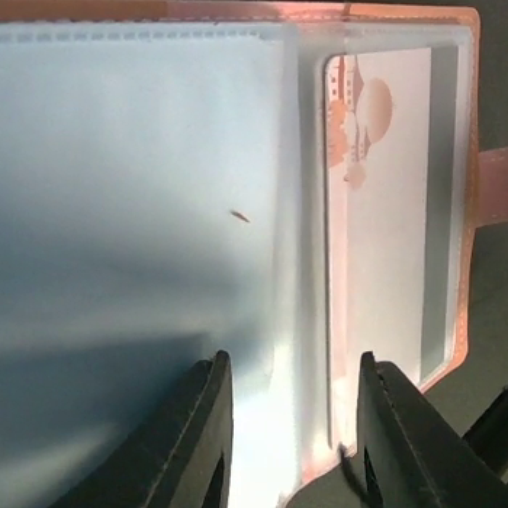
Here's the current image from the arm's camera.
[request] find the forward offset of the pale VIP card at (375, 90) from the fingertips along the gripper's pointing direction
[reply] About 0.040m.
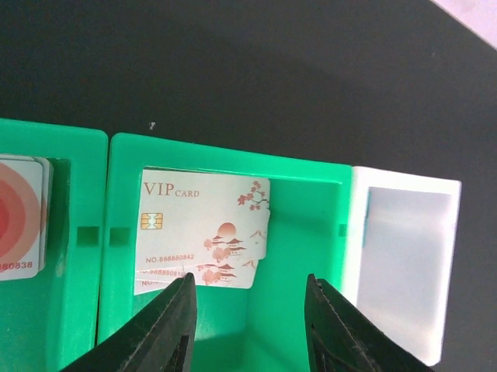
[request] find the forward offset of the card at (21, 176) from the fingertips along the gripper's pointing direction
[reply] About 0.047m.
